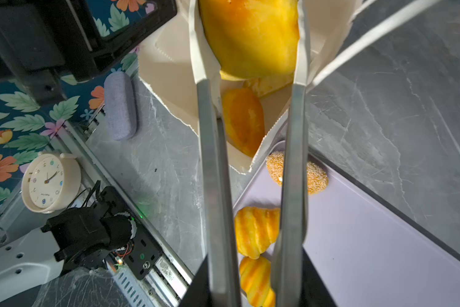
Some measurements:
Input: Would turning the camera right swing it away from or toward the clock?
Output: away from
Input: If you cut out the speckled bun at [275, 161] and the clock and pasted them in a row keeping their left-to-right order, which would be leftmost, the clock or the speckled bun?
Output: the clock
